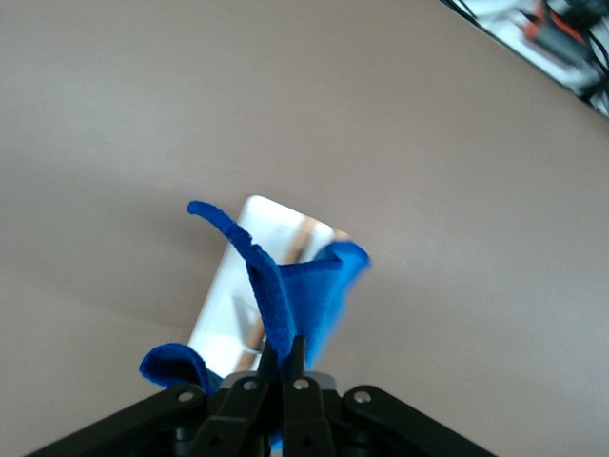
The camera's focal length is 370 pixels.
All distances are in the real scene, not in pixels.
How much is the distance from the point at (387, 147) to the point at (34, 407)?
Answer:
About 489 millimeters.
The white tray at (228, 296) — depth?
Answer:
About 418 millimeters.
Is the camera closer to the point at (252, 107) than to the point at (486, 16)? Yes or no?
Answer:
Yes.
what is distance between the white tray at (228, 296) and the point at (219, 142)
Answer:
About 173 millimeters.
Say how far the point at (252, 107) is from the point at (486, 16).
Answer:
About 333 millimeters.
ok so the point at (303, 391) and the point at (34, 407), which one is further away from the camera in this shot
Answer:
The point at (34, 407).
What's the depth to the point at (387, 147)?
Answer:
About 464 millimeters.
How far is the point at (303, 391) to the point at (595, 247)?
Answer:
About 658 millimeters.
